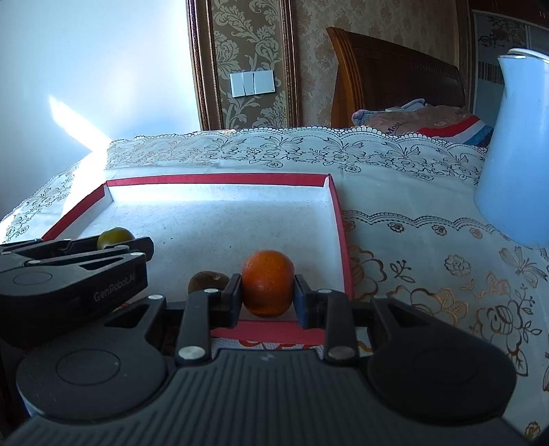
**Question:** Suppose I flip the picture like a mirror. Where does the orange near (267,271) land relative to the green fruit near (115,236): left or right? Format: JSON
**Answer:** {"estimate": "left"}

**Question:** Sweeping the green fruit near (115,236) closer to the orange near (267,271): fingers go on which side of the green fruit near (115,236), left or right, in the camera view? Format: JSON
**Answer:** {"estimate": "left"}

